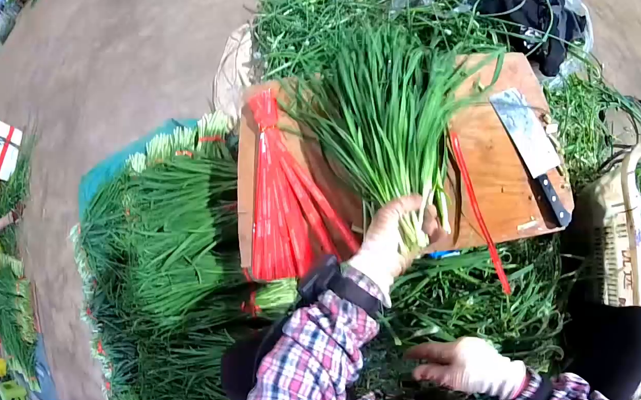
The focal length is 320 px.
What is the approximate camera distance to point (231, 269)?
70.7 cm

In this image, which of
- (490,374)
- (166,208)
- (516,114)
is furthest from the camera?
(166,208)

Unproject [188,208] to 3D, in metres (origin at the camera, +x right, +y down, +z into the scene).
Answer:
(-0.328, 0.026, 0.737)

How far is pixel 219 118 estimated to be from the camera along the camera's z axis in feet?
3.00

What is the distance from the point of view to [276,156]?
0.55m

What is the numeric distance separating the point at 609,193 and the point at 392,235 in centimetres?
46.1

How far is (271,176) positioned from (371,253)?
0.24 m

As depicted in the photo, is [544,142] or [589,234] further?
[589,234]

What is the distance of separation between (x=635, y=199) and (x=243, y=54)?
1.15 meters

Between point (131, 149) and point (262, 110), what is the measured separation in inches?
29.42

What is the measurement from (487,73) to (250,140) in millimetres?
471

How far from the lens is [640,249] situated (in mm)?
314

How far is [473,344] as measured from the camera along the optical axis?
0.34m

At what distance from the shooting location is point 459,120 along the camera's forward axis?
0.50 meters

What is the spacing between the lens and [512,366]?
0.970 feet

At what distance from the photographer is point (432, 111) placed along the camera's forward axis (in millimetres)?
442

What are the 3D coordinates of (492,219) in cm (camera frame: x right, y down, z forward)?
(28.2, 3.7, 47.1)

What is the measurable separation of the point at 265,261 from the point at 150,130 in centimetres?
79.6

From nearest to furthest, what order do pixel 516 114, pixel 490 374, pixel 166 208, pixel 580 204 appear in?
pixel 490 374, pixel 516 114, pixel 580 204, pixel 166 208

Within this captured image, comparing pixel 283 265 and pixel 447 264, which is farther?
pixel 447 264

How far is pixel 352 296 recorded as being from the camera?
1.186 feet

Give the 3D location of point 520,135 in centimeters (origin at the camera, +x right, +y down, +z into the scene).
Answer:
(34.6, -11.2, 46.6)

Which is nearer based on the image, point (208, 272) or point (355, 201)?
point (355, 201)
